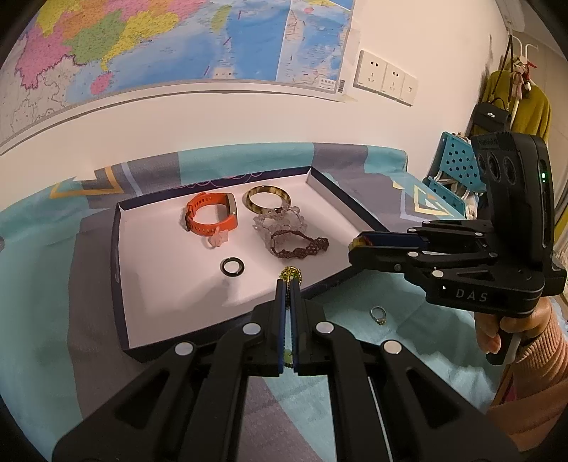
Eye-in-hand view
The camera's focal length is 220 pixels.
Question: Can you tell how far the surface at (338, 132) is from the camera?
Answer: Approx. 0.434 m.

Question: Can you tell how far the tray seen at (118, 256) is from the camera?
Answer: Approx. 0.168 m.

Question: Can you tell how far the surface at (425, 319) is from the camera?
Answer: Approx. 0.193 m.

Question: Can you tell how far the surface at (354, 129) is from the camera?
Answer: Approx. 0.450 m.

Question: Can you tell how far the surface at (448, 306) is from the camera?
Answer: Approx. 0.093 m.

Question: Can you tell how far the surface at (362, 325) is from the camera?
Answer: Approx. 0.185 m.

